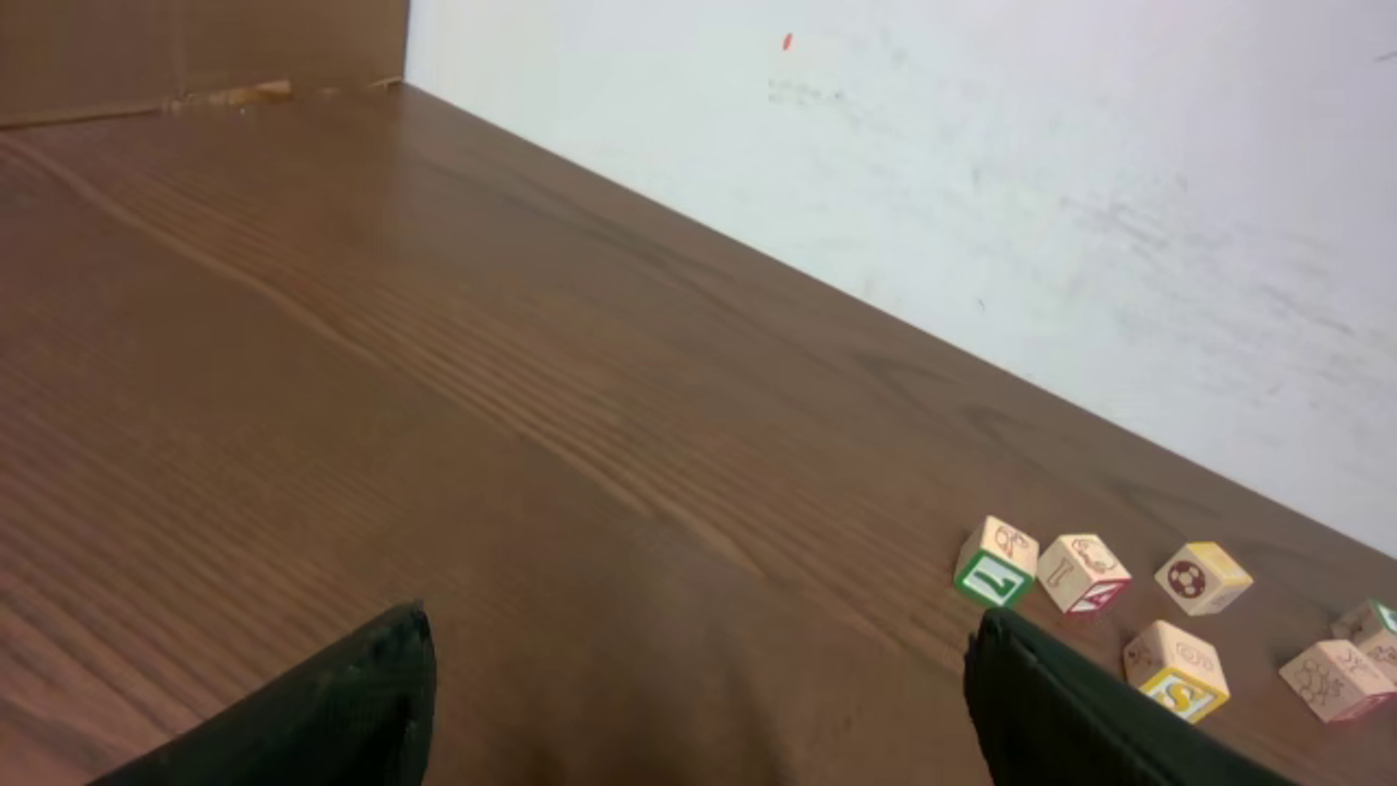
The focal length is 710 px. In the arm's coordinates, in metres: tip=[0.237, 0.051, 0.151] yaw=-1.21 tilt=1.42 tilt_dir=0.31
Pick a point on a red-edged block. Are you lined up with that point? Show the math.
Red-edged block: at (1085, 573)
Where the gripper would land if lowered vertically: below the image
Gap right in the image ≈ 0.253 m
Gap up in the image ≈ 0.187 m
Image right, in the arm's axes = (cos(yaw), sin(yaw)) = (cos(-1.21), sin(-1.21)) = (0.353, -0.936)
Image up, in the arm's axes = (-sin(yaw), cos(yaw)) = (0.936, 0.353)
Move = gap right × image right + gap up × image up = 0.253 × (0.353, -0.936) + 0.187 × (0.936, 0.353) = (0.264, -0.171) m
Target = tip + move = (0.237, 0.051) + (0.264, -0.171) = (0.501, -0.120) m
Length of the move = √(0.264² + (-0.171)²) = 0.315 m
Lined up (within 0.02 m)? 0.315 ≥ 0.02, so no
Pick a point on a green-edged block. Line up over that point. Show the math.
Green-edged block: at (996, 564)
Where the gripper would land if lowered vertically: below the image
Gap right in the image ≈ 0.200 m
Gap up in the image ≈ 0.181 m
Image right, in the arm's axes = (cos(yaw), sin(yaw)) = (cos(-1.21), sin(-1.21)) = (0.353, -0.936)
Image up, in the arm's axes = (-sin(yaw), cos(yaw)) = (0.936, 0.353)
Move = gap right × image right + gap up × image up = 0.200 × (0.353, -0.936) + 0.181 × (0.936, 0.353) = (0.240, -0.123) m
Target = tip + move = (0.237, 0.051) + (0.240, -0.123) = (0.477, -0.072) m
Length of the move = √(0.240² + (-0.123)²) = 0.270 m
Lined up to begin with (within 0.02 m)? 0.270 ≥ 0.02, so no
